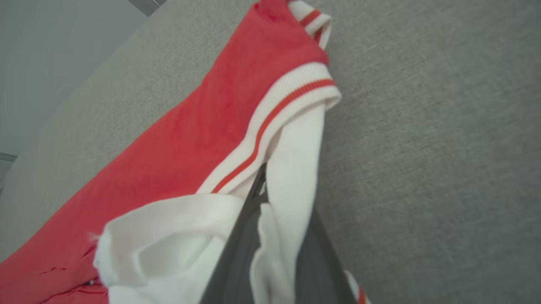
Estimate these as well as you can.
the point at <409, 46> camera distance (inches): 4
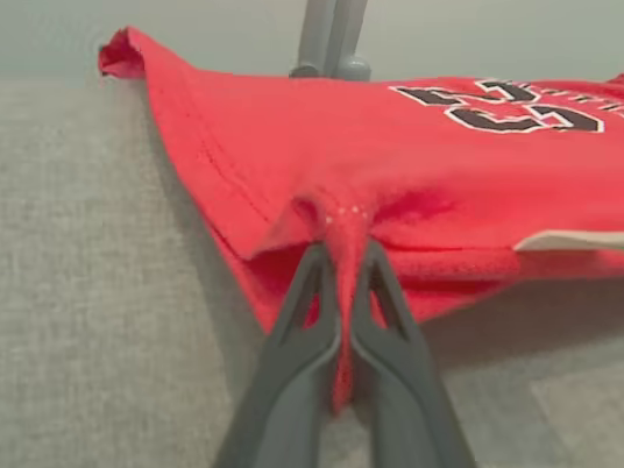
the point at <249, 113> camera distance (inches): 8
